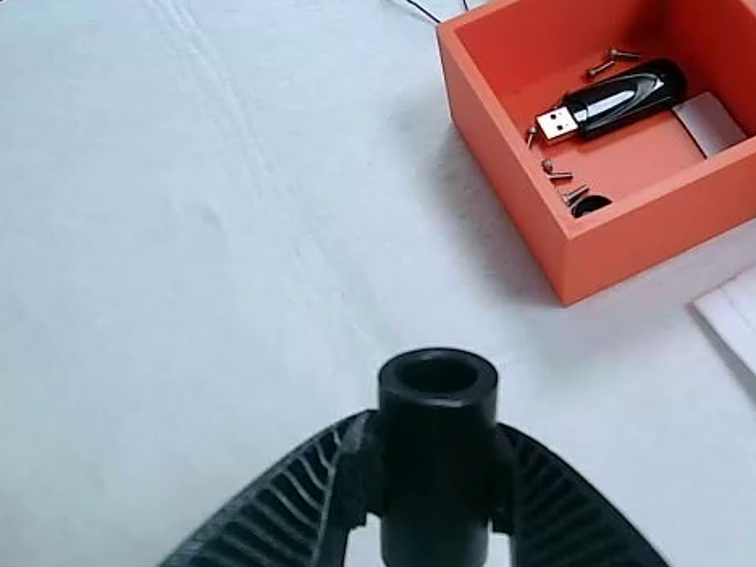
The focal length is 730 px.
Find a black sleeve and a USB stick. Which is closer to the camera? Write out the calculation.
Black sleeve: pixel (436, 472), depth: about 12.6 cm
USB stick: pixel (616, 100), depth: about 28.2 cm
Compare the depths: 12.6 < 28.2
Closer to the camera: black sleeve
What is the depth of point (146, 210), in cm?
30.6
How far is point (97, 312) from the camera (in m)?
0.290
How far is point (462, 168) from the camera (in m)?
0.295
